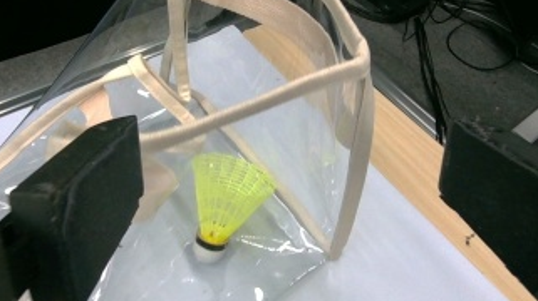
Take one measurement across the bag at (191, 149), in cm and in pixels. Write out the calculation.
Real span ~ 25.6 cm
Endpoints: (76, 55), (326, 260)
Span in the image = sqrt((326 - 76)**2 + (260 - 55)**2) = 323 px
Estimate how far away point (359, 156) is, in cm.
18.6
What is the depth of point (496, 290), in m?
0.29
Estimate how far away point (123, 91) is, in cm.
26.8
